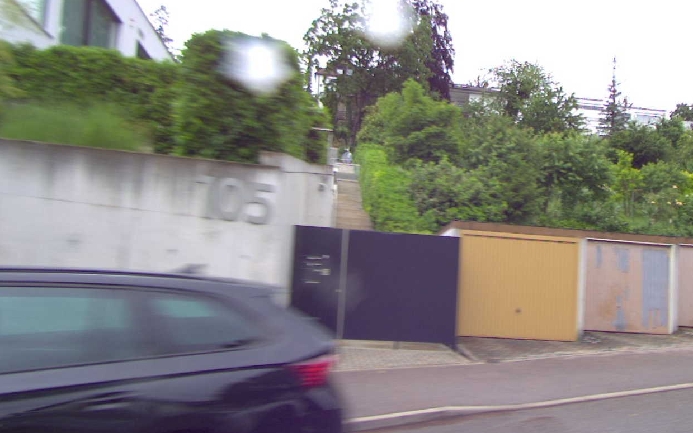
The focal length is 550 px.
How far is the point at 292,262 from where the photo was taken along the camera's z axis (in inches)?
405

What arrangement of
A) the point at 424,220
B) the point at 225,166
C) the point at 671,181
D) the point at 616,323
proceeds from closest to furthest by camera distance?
the point at 225,166 < the point at 616,323 < the point at 424,220 < the point at 671,181

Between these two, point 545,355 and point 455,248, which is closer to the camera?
point 545,355

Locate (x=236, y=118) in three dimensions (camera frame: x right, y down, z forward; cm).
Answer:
(-151, -132, 821)

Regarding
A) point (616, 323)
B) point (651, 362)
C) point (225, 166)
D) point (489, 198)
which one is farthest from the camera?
point (489, 198)

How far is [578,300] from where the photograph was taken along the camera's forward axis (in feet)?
37.0

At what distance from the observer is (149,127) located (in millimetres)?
12541

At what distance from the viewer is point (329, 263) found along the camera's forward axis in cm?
1030

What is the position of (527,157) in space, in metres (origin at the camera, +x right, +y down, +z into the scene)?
(7.60, -2.43, 22.66)

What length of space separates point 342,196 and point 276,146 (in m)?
19.5

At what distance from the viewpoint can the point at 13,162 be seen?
6.45m

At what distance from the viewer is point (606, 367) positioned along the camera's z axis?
25.4ft

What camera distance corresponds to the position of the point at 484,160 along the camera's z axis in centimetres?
2262

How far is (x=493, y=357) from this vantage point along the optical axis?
879cm

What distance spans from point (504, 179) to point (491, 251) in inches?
319

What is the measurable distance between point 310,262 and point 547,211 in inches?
858

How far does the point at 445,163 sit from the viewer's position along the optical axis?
18988mm

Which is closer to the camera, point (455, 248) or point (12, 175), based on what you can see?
point (12, 175)

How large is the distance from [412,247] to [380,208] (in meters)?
7.20

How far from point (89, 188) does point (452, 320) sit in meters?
6.42

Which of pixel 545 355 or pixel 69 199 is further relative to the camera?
pixel 545 355

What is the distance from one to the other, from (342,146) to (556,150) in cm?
2571

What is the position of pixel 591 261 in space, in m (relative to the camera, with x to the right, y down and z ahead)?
(5.95, 1.03, 12.70)
